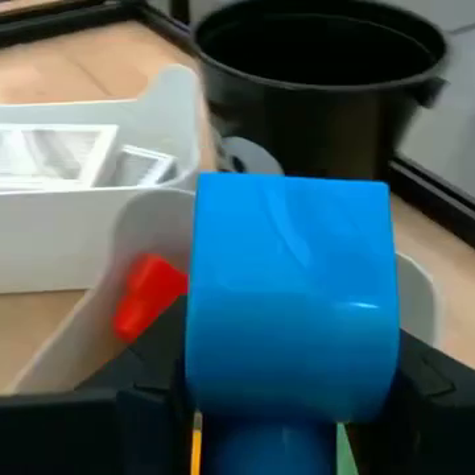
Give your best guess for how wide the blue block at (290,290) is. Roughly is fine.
approximately 3 cm
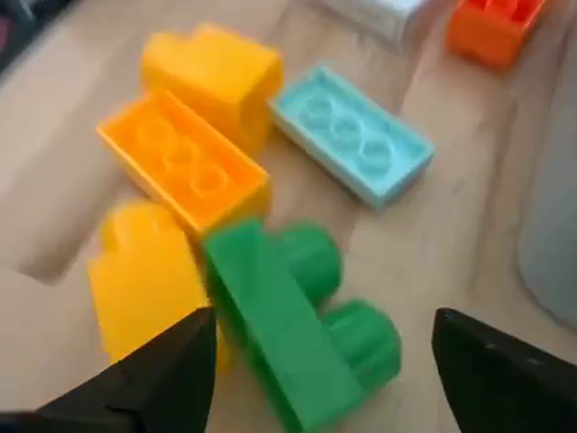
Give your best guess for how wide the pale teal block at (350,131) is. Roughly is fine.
approximately 3 cm
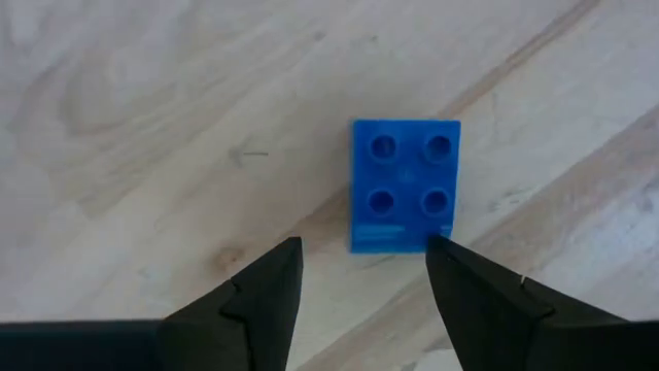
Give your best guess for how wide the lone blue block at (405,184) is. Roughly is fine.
approximately 3 cm
